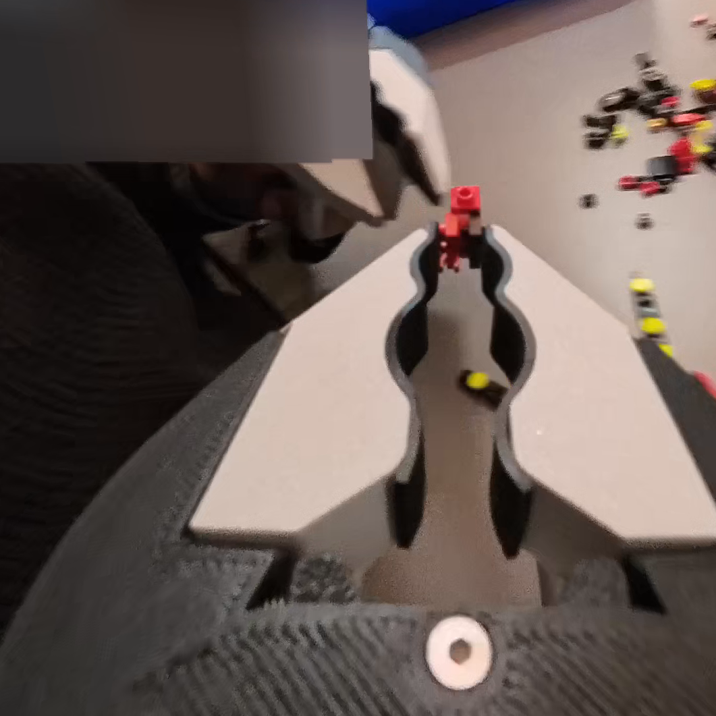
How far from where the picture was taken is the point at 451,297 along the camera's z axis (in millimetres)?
298

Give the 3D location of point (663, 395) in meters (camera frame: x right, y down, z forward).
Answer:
(0.047, 0.006, 0.077)

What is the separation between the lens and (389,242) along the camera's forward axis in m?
0.354

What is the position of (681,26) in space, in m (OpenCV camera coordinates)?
(0.235, -0.241, 0.328)

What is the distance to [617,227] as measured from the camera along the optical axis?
266mm

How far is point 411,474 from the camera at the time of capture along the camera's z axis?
0.248 ft

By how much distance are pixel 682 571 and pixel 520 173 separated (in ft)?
1.022

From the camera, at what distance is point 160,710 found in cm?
5.5

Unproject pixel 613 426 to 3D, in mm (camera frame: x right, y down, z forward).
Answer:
(37, 10, 74)

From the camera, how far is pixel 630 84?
32.1 cm

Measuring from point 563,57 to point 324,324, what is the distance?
0.393 meters

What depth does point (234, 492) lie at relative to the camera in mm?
75

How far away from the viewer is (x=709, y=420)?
0.072 meters

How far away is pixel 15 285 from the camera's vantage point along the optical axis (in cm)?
25.0
